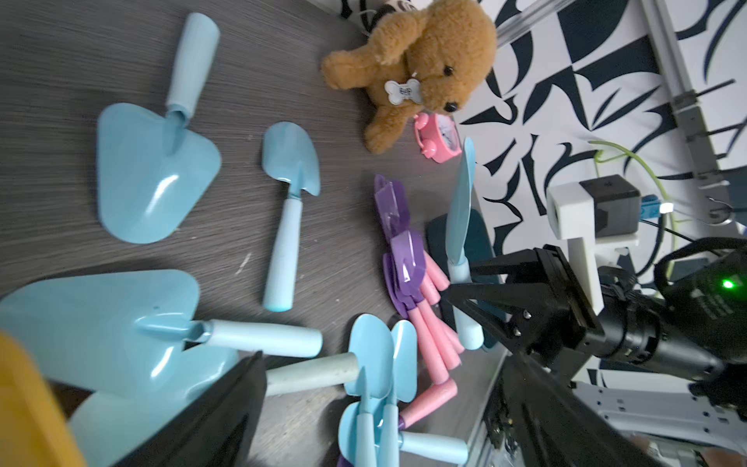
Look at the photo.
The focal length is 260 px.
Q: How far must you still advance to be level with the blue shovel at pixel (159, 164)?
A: 12.2 centimetres
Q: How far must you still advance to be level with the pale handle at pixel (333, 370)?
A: 9.8 centimetres
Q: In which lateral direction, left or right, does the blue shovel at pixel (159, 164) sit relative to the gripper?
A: left
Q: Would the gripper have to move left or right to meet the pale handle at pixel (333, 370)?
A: left
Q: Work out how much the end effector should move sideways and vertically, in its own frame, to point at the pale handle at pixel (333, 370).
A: 4.4 centimetres left, then 13.6 centimetres down
